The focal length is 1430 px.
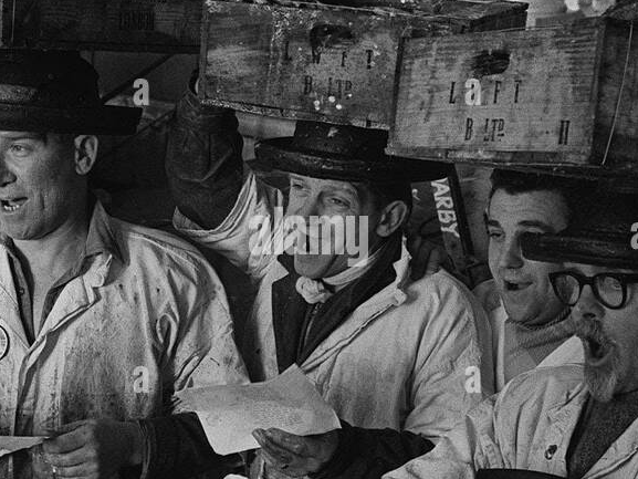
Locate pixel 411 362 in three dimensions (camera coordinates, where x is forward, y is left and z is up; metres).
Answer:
(3.67, -0.24, -0.32)

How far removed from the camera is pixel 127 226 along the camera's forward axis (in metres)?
3.91

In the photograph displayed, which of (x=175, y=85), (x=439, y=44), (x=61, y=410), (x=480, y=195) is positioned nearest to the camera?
(x=439, y=44)

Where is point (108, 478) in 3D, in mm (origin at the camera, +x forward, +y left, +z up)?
(3719, 550, -625)

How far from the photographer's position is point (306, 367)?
3725mm

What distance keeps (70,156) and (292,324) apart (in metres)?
0.74

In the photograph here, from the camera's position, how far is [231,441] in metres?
3.47

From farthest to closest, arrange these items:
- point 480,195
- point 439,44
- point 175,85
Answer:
point 175,85 > point 480,195 > point 439,44

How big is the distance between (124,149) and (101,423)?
317cm

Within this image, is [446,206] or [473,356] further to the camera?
[446,206]

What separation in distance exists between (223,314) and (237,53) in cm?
74

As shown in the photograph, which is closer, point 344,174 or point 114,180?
point 344,174

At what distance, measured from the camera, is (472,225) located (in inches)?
199

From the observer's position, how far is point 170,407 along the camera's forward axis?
12.6ft

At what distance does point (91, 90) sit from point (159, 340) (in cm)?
70

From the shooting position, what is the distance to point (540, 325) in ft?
12.0

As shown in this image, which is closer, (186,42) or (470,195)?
(186,42)

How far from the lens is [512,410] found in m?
3.39

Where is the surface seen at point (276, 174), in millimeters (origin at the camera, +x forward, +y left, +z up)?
(3703, 109, 168)

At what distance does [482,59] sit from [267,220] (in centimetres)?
120

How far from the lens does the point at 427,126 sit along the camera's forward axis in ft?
10.2

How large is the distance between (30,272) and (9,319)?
140 mm

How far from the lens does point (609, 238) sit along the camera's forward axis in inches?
124
